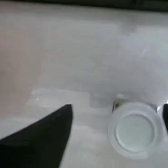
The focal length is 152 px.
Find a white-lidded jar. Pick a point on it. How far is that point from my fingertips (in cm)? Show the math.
Where the fingertips would meet: pixel (117, 110), depth ≈ 10.9 cm
White-lidded jar: pixel (134, 133), depth ≈ 12.7 cm
Forward = object depth − fingertip depth = 12.7 − 10.9 = 1.8 cm
Right of the fingertips ≈ 1.6 cm
Down from the fingertips ≈ 2.2 cm
Distance = √(forward² + right² + down²) = √(1.8² + 1.6² + 2.2²) = 3.3 cm
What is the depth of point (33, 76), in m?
0.243
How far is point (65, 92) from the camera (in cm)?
23.9
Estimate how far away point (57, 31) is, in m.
0.238
